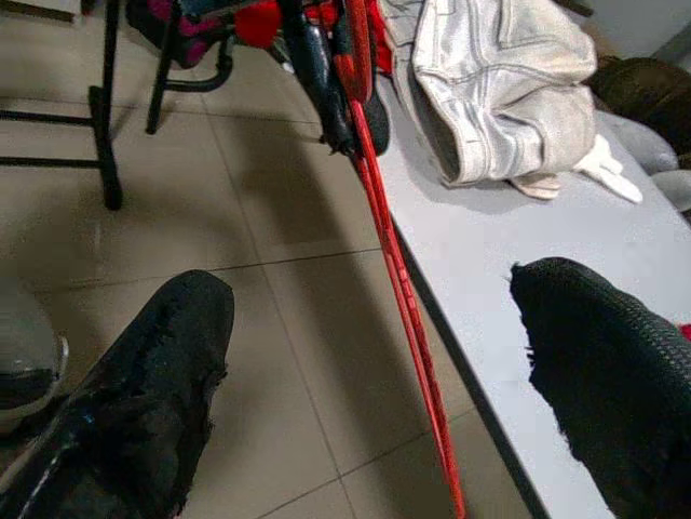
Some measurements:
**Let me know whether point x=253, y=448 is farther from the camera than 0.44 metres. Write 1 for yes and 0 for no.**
1

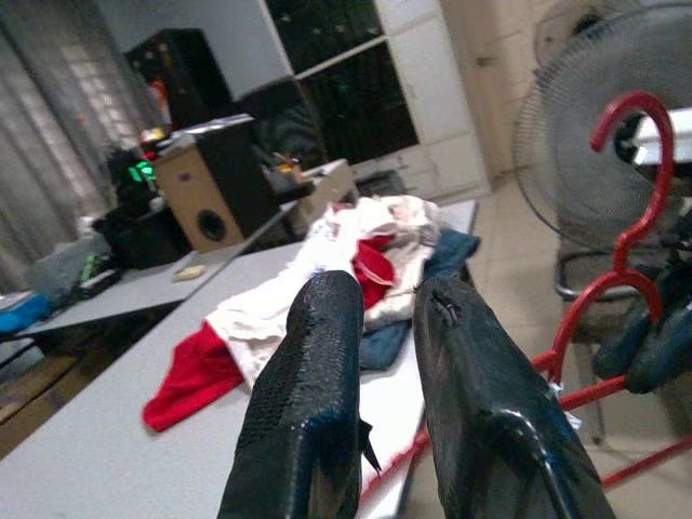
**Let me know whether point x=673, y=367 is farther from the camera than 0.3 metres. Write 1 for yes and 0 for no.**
0

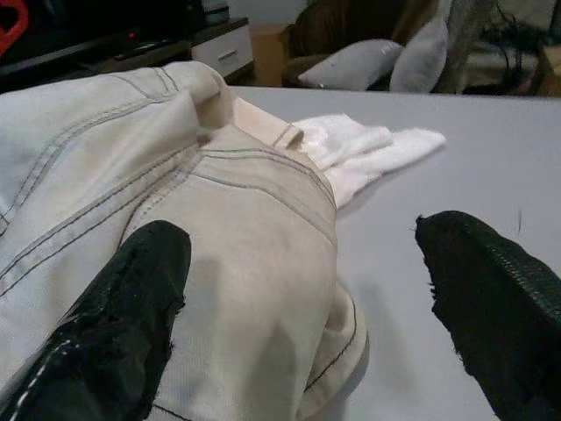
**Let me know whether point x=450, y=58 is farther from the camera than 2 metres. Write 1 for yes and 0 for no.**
0

